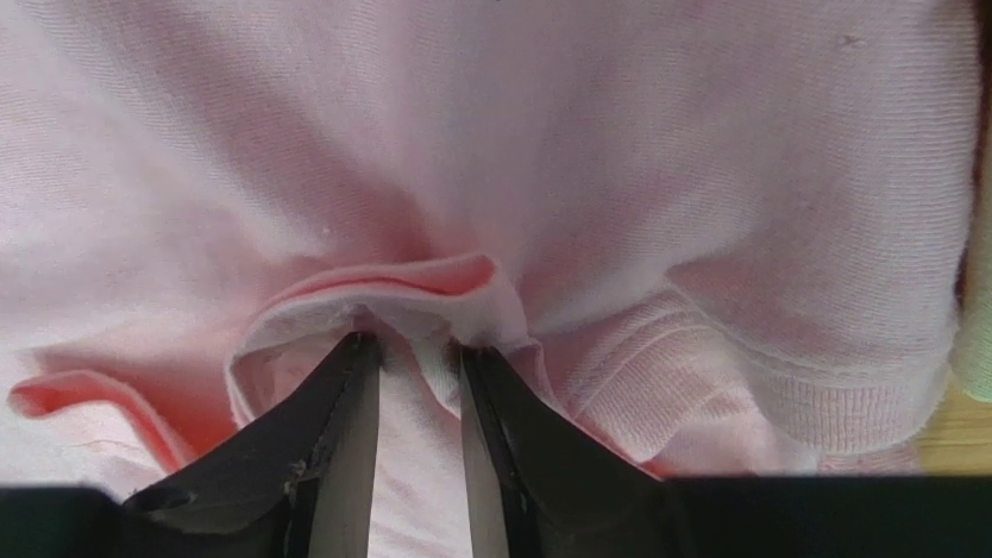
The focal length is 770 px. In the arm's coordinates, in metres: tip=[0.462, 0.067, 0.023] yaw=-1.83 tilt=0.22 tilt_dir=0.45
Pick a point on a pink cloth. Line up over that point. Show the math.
Pink cloth: at (138, 96)
Where the gripper would land: (414, 345)
Offset right in the picture: about -0.042 m
Offset up in the picture: about 0.053 m
Picture right, in the arm's axes = (cos(yaw), sin(yaw)) = (cos(-1.83), sin(-1.83)) = (-0.256, -0.967)
Picture up, in the arm's axes = (-sin(yaw), cos(yaw)) = (0.967, -0.256)
Move = offset right * picture right + offset up * picture up = -0.042 * (-0.256, -0.967) + 0.053 * (0.967, -0.256) = (0.062, 0.027) m
Target = tip + move = (0.462, 0.067) + (0.062, 0.027) = (0.524, 0.094) m
Distance to move = sqrt(0.062^2 + 0.027^2) = 0.068 m
Lined up before the move (within 0.02 m)? 0.068 >= 0.02, so no
